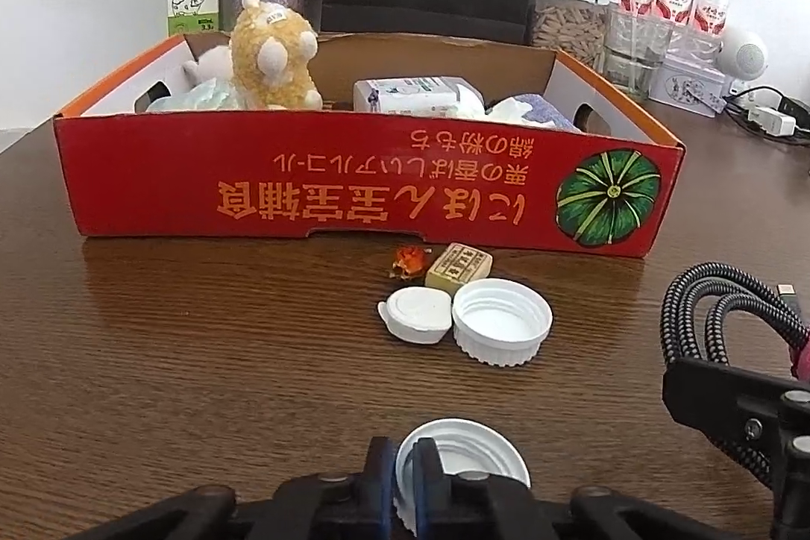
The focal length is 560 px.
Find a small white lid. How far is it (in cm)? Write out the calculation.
Location: (505, 315)
Opposite edges: (453, 299), (551, 327)
Span in the image = √((551 − 453)² + (327 − 299)²) = 102 px
Actual span ≈ 4.2 cm
Distance from the camera = focal length × actual span ÷ span in the image = 560 × 4.2 ÷ 102 = 23.1 cm
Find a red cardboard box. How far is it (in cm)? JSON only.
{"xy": [174, 173], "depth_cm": 25.3}
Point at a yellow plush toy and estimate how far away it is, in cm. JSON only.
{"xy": [273, 42], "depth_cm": 31.9}
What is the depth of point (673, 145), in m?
0.26
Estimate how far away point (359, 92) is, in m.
0.38
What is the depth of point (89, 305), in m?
0.23
